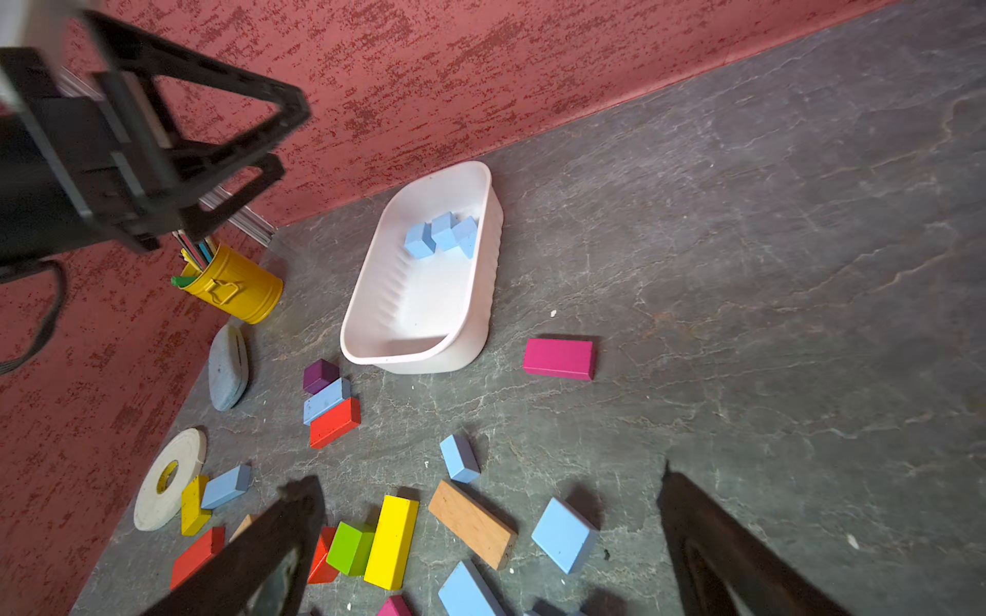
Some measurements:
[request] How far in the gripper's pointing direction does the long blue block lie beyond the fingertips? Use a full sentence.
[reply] Projected onto the approach axis, the distance from the fingertips to the long blue block comes to 25.8 centimeters.
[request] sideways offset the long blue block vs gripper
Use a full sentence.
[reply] For the fingers to line up with the long blue block, the hand should shift 19.4 centimeters to the left.
